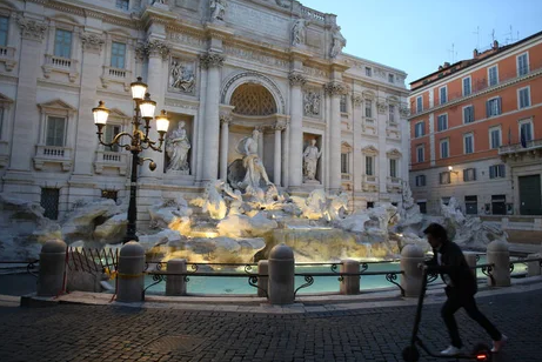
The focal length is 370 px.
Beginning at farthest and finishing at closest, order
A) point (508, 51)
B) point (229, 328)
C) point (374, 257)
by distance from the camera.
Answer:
point (508, 51) → point (374, 257) → point (229, 328)

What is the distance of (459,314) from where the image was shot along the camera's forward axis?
6.73 m

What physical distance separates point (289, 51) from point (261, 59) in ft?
6.68

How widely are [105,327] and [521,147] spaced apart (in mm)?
31052

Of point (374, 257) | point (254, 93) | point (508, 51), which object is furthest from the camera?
point (508, 51)

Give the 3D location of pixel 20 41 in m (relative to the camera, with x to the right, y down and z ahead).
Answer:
(-12.26, -6.85, 18.59)

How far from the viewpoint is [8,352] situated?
472 centimetres

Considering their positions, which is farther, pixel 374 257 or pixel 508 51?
pixel 508 51

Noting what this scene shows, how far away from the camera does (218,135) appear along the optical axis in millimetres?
22098

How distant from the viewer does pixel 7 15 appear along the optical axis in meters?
18.5

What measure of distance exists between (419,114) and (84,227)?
33277mm

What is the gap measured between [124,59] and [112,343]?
19248 millimetres

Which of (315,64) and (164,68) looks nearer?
(164,68)

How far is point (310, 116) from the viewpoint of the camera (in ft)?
86.1

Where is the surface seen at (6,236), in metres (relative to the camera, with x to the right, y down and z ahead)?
(-10.07, 2.12, 14.68)

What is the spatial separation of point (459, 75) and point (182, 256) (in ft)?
103

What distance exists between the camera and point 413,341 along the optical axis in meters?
4.10

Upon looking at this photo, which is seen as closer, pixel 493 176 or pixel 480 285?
pixel 480 285

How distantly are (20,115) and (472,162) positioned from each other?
108 feet

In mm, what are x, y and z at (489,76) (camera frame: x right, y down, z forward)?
(18976, -9029, 31283)

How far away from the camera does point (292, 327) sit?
583cm

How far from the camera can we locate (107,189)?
19.8 m

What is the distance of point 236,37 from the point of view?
75.0 feet
